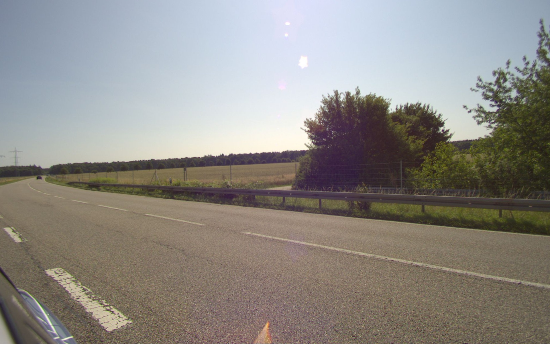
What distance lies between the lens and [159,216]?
11.1 m

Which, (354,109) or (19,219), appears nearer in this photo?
(19,219)

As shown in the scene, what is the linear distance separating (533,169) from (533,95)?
5.26 m

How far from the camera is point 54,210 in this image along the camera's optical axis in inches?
536

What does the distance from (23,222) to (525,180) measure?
1972cm

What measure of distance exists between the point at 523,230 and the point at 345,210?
16.2 feet

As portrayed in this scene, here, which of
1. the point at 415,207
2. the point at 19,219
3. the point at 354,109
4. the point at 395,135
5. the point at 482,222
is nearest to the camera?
the point at 482,222

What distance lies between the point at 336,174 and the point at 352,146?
8.88 ft

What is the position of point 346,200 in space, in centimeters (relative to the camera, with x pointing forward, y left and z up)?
(1079, -285, -108)

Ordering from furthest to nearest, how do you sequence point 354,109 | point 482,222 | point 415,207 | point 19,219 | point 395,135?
point 354,109, point 395,135, point 19,219, point 415,207, point 482,222

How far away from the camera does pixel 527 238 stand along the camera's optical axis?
6.28 m

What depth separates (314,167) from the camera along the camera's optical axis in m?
21.9

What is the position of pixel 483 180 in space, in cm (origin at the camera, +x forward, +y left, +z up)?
(1317, -982, -43)

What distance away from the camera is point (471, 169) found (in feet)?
45.4

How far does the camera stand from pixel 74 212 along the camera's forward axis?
12889mm

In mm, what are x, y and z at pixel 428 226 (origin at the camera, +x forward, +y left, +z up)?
(8251, -4558, -1539)

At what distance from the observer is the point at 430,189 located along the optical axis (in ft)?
47.7

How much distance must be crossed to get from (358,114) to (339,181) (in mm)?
5088

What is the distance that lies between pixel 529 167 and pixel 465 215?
803 cm

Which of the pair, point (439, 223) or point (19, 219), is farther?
point (19, 219)

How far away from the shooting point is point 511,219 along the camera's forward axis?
763 cm

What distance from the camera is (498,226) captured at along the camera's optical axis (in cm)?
744

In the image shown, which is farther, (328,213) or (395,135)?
(395,135)
